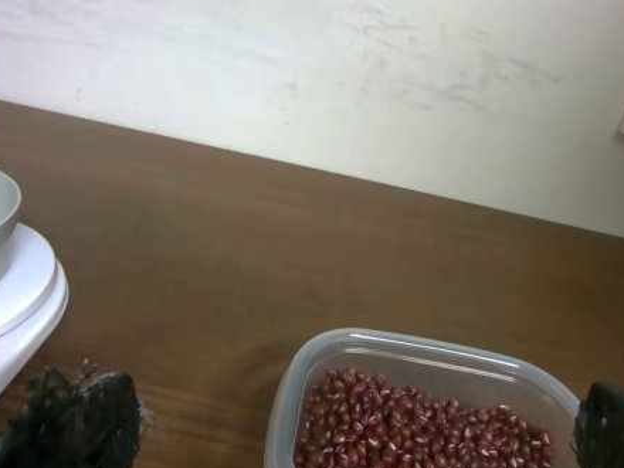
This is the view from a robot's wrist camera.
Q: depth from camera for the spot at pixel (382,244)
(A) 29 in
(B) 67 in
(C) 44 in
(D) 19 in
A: D
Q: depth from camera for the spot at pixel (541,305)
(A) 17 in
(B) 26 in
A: A
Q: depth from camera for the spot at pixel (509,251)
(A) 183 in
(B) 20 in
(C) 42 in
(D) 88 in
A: B
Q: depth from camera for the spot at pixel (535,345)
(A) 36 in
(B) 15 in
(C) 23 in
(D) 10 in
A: B
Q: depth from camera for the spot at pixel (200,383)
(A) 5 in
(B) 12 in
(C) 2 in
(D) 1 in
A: B
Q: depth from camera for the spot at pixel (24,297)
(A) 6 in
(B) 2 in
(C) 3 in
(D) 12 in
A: D
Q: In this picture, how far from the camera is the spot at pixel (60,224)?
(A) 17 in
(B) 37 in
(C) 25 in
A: A
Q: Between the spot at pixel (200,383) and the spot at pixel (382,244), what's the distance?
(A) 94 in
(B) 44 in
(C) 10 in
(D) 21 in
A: C
